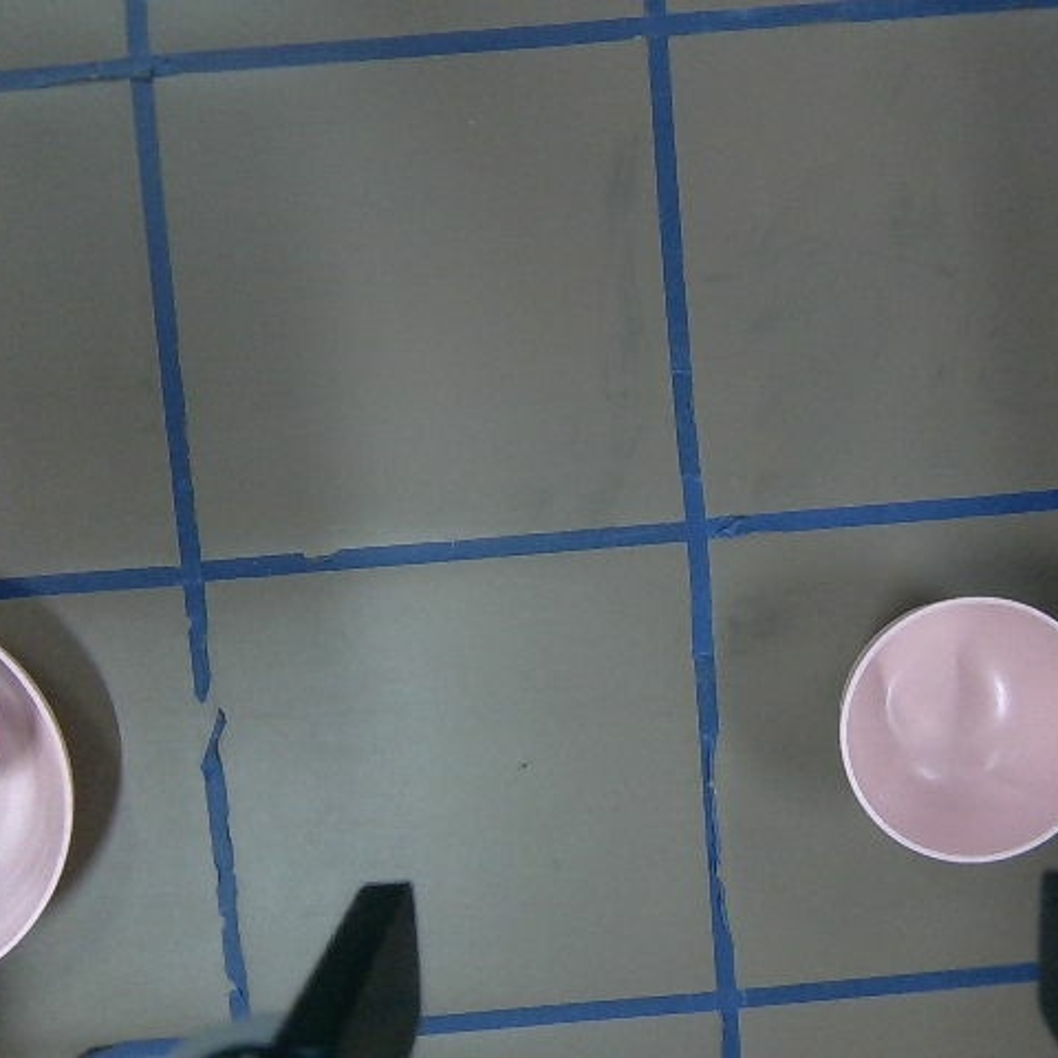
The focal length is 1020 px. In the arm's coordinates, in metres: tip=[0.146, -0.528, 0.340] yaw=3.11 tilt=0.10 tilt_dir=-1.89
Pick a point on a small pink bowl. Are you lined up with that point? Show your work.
Small pink bowl: pixel (977, 728)
Going straight down, the gripper lands at: (658, 642)
Offset right in the image: about 0.156 m
Offset up in the image: about -0.045 m
Image right, in the arm's axes = (cos(yaw), sin(yaw)) = (cos(3.11), sin(3.11)) = (-1.000, 0.032)
Image up, in the arm's axes = (-sin(yaw), cos(yaw)) = (-0.032, -1.000)
Move = offset right * image right + offset up * image up = 0.156 * (-1.000, 0.032) + (-0.045) * (-0.032, -1.000) = (-0.155, 0.050) m
Goal = tip + move = (0.146, -0.528) + (-0.155, 0.050) = (-0.009, -0.478) m
Distance to move = sqrt((-0.155)^2 + 0.050^2) = 0.163 m
Lined up (within 0.02 m)? 0.163 >= 0.02, so no
